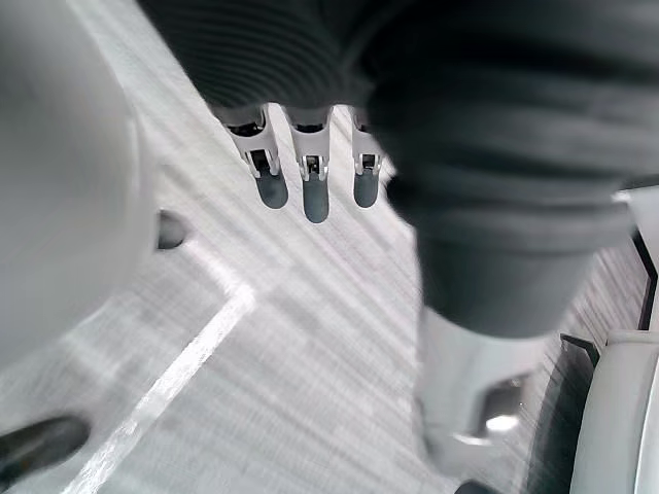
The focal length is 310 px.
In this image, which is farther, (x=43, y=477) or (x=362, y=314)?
(x=362, y=314)

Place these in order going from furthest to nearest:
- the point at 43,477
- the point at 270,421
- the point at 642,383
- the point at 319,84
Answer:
the point at 642,383, the point at 270,421, the point at 43,477, the point at 319,84

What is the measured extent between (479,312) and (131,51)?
0.666 metres

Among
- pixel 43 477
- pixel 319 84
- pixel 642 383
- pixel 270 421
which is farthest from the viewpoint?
pixel 642 383

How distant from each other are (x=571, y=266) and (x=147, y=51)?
67.8 centimetres

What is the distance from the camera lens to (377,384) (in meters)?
0.711

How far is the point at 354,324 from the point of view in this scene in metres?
0.692

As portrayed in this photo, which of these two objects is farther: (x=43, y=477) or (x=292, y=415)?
(x=292, y=415)

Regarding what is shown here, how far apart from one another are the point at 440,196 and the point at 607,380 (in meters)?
1.388

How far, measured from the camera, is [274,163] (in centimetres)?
14.6

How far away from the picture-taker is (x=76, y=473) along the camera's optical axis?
0.432m

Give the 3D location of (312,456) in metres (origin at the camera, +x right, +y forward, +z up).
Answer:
(-0.052, 0.618, -0.401)

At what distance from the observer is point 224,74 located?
0.217 ft

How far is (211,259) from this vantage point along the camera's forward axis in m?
0.550

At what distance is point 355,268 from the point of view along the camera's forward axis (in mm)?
704

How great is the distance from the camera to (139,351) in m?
0.486

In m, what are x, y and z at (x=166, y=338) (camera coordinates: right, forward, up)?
(-0.282, 0.506, -0.134)

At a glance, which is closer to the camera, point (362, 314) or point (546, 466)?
point (362, 314)

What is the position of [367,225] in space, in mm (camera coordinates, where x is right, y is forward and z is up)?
(67, 728, 71)

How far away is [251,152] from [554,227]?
4.58 inches

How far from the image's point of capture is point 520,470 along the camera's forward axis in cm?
98.8

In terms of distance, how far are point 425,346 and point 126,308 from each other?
21.20 inches

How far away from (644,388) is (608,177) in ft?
4.367
